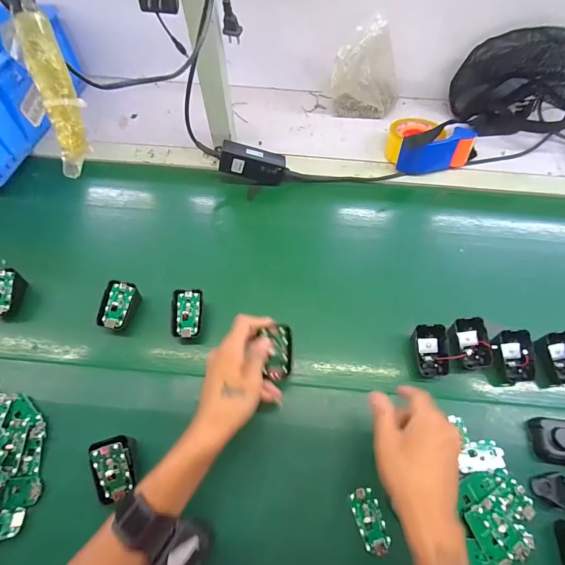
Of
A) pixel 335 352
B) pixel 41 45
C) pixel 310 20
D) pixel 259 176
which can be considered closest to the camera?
pixel 41 45

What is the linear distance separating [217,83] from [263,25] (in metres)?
0.454

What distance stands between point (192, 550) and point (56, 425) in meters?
0.254

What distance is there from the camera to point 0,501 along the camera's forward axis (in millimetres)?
386

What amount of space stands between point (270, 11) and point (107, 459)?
991 millimetres

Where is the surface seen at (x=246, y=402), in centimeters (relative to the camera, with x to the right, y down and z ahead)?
(-3.6, 12.5, 34.7)

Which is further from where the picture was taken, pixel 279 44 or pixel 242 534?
pixel 279 44

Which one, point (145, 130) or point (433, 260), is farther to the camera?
point (145, 130)

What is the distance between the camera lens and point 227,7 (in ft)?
1.539

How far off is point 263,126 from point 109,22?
0.483 m

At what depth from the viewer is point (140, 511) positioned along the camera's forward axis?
30.3 centimetres

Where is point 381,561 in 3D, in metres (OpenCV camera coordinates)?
(0.115, 0.321, 0.375)

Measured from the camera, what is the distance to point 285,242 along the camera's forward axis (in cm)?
71.9

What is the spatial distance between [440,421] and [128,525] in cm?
30.3

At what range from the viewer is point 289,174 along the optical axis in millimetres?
623

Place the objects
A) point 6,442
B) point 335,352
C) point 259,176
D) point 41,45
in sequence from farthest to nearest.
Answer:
point 335,352, point 259,176, point 6,442, point 41,45

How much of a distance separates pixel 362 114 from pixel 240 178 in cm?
34.0

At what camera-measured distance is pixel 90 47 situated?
0.834 m

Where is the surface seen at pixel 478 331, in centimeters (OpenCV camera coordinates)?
(27.9, 7.0, 46.3)

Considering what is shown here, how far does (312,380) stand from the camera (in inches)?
18.27

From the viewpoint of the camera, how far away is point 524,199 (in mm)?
666

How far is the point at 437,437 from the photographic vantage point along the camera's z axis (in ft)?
1.007

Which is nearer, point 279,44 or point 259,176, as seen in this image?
point 259,176
